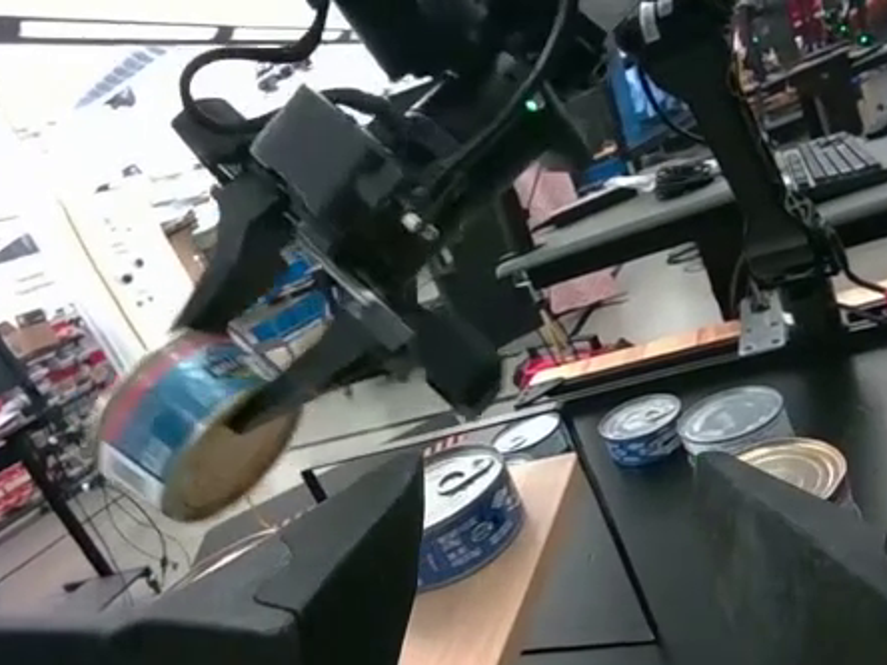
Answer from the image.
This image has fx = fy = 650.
the silver can located at [734, 420] side relative to gripper (left/right)	right
the tin located at [472, 510] forward offset from fingertips along the approach axis	16.9 cm
sideways offset of the tin located at [472, 510] from fingertips	2.5 cm to the left
